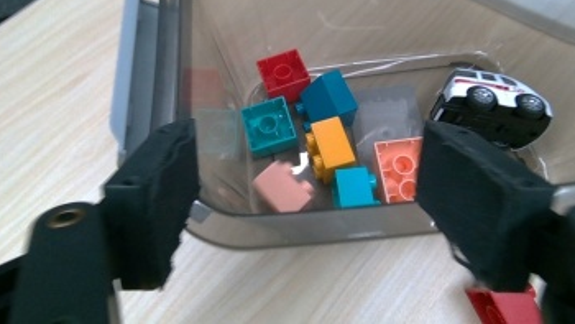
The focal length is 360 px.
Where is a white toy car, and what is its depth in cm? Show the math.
Pixel: (487, 102)
Edge pixels: (444, 88), (546, 128)
Span in pixels = √((546 - 444)² + (128 - 88)²) = 110 px
Physical span ≈ 6.4 cm
Depth = focal length × physical span / span in pixels = 360 × 6.4 / 110 = 20.9 cm
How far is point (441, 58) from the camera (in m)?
0.277
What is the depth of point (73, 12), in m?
0.336
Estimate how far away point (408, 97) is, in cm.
26.5
